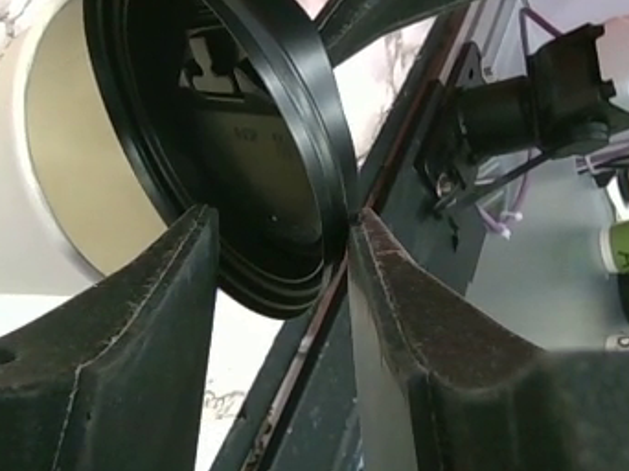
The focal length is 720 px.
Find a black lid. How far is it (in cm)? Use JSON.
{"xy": [216, 78], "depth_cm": 15.5}
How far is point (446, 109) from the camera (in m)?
0.592
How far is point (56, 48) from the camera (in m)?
0.160
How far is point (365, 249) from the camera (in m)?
0.117
